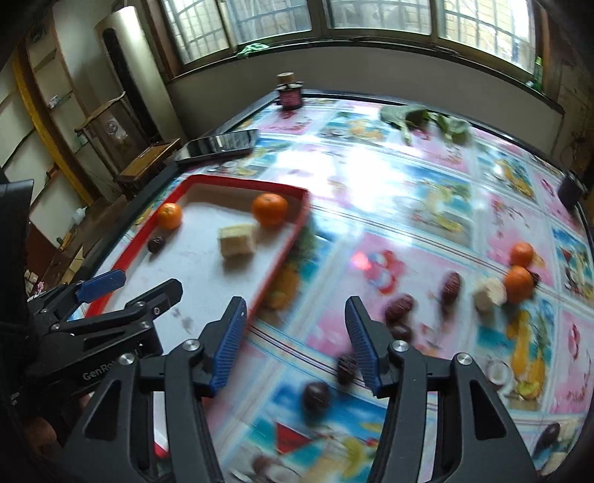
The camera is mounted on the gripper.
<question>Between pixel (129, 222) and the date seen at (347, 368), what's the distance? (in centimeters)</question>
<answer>Roughly 40 cm in a straight line.</answer>
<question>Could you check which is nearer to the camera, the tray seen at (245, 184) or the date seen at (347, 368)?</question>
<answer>The date is in front.</answer>
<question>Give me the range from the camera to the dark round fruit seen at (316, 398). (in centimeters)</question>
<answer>Maybe 13 cm.</answer>
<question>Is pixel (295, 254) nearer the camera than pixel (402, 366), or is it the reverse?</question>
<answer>Pretty sure it's pixel (402, 366).</answer>
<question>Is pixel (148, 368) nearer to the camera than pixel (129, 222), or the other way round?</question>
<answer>Going with pixel (148, 368).</answer>
